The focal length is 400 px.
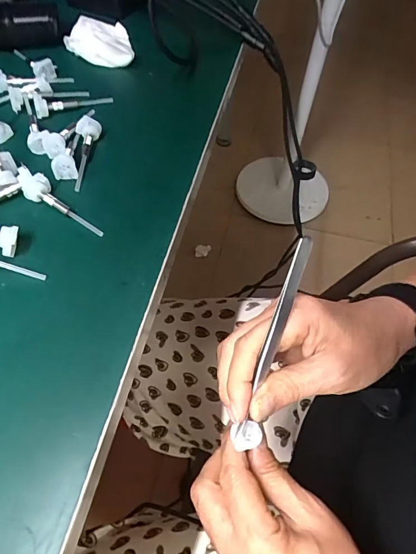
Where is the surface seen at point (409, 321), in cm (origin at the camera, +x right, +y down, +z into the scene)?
(13.4, 3.0, 26.9)

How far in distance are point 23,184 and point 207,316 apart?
282mm

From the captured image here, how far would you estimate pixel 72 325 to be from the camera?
0.781 ft

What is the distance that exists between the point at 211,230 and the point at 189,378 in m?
0.659

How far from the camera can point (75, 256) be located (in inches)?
10.36

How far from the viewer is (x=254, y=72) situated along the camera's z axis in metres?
0.997

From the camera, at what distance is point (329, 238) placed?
3.684 feet

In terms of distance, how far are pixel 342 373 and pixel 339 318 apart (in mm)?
33

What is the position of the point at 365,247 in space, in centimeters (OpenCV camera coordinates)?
(43.5, -8.1, 111.3)

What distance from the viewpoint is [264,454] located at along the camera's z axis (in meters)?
0.259

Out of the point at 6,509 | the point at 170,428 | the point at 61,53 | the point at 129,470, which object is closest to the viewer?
the point at 6,509

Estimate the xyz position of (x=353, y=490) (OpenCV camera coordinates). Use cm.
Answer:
(11.0, 16.1, 30.5)

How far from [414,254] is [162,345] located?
31.5 centimetres

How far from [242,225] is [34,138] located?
833 millimetres

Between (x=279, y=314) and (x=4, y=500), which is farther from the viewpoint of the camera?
(x=279, y=314)

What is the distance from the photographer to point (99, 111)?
0.348 metres

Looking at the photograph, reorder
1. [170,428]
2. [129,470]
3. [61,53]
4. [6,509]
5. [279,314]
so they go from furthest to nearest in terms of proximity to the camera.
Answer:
1. [129,470]
2. [170,428]
3. [61,53]
4. [279,314]
5. [6,509]

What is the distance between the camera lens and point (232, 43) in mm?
411

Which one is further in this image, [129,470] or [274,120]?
[274,120]

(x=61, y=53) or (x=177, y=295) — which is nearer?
(x=61, y=53)

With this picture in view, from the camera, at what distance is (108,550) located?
16.10 inches

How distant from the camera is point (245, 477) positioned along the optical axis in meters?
0.236

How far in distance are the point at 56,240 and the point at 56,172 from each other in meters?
0.058
